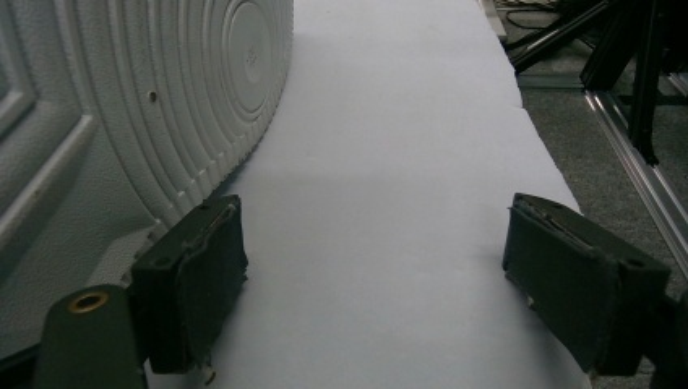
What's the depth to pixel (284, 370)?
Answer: 3.5 inches from the camera.
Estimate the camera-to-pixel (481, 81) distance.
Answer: Pixel (481, 81) sits about 6.2 inches away.
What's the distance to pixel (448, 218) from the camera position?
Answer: Close to 4.5 inches.
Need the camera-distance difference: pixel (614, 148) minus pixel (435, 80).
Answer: Pixel (614, 148) is 32.2 inches farther back.
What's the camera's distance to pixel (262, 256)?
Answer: Approximately 4.3 inches.
